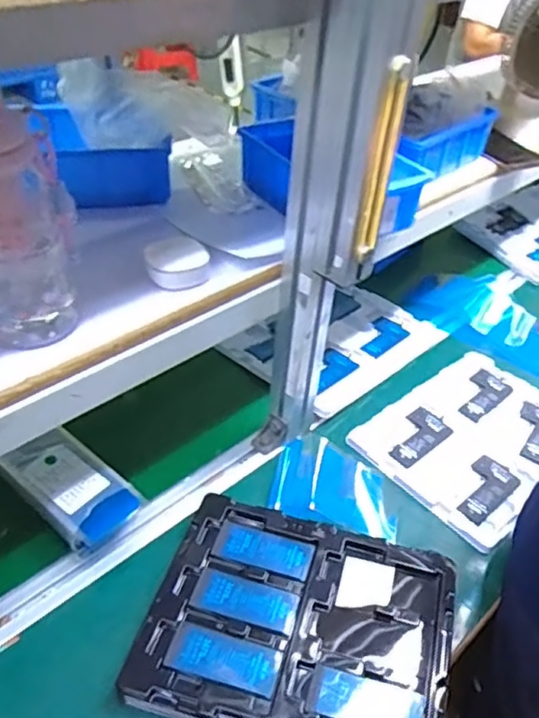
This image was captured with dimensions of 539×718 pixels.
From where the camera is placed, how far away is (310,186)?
1.840 feet

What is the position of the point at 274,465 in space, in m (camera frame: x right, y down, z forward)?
(0.007, 0.129, 0.725)

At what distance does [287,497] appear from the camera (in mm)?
669

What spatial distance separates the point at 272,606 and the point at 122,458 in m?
0.365

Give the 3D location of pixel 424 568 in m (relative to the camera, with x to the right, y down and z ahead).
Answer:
(0.162, 0.219, 0.608)

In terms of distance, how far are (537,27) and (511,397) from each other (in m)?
0.517

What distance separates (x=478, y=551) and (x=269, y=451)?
0.268 metres

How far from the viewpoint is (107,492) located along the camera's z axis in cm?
61.6

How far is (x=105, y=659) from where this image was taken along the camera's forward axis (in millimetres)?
527

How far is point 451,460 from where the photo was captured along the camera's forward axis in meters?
0.749

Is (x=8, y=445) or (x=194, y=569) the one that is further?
(x=194, y=569)

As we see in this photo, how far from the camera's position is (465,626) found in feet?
1.970

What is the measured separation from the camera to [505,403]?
0.839m

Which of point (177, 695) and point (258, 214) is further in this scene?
point (258, 214)

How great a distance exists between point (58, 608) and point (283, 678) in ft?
0.746

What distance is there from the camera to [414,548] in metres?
0.636

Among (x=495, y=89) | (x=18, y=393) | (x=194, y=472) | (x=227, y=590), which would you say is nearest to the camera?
(x=18, y=393)

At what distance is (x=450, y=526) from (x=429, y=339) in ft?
1.145

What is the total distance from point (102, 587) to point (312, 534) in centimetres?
21.6

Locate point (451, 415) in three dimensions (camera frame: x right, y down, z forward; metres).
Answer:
(0.246, 0.078, 0.808)

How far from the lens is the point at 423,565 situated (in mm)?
609

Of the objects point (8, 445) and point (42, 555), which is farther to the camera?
point (42, 555)

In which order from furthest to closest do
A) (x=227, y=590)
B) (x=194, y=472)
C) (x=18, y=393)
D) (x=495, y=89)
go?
(x=495, y=89)
(x=194, y=472)
(x=227, y=590)
(x=18, y=393)
